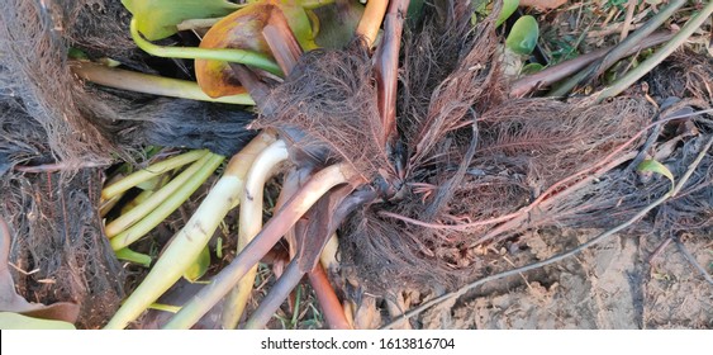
[request] How wide does the hand have to open to take the reddish stem at pixel column 328, row 299?
[reply] 1.7 cm
[request] How far away from the viewer does the reddish stem at pixel column 328, row 299 sit?
[1] 20.4 cm [2] 43.0 cm [3] 9.6 cm [4] 90.9 cm
[reply] 4
[request] Depth to the green stem at pixel column 191, row 236, please.
[1] 88.8 cm [2] 42.3 cm
[reply] 1
[request] In three-dimensional space, how far apart are the green stem at pixel column 191, row 236 and the reddish stem at pixel column 328, row 299?
[1] 9.7 cm [2] 6.6 cm [3] 14.2 cm [4] 20.7 cm
[reply] 3
